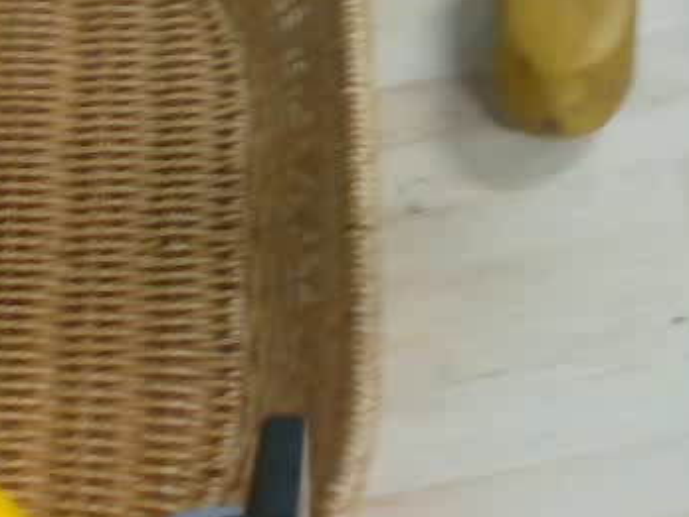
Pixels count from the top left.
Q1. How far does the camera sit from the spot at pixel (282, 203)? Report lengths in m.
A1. about 0.412 meters

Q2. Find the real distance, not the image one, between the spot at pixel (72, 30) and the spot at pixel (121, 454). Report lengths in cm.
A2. about 15.9 centimeters

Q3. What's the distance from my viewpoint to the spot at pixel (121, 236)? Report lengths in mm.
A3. about 421 millimeters

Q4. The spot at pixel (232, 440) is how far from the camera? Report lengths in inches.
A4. about 15.6 inches

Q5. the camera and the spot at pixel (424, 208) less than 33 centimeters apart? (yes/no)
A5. no

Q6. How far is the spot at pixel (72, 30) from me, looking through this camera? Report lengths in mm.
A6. about 445 millimeters

